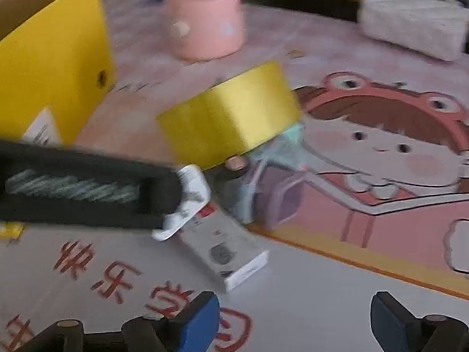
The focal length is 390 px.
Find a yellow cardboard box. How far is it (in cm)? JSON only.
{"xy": [23, 63], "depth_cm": 21.5}
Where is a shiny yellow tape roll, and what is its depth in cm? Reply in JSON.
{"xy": [249, 108], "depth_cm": 22.1}
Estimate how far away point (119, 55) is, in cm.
40.9
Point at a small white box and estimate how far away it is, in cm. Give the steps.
Location: (221, 242)
Opposite edges: (204, 263), (243, 227)
Size in pixels = sqrt((243 - 204)^2 + (263 - 227)^2) = 53 px
True size: about 3.1 cm
Depth = focal length * true size / size in pixels = 390 * 3.1 / 53 = 22.8 cm
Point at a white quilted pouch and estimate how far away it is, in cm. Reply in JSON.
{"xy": [430, 22], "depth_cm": 37.9}
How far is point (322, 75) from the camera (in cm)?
37.5
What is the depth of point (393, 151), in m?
0.298
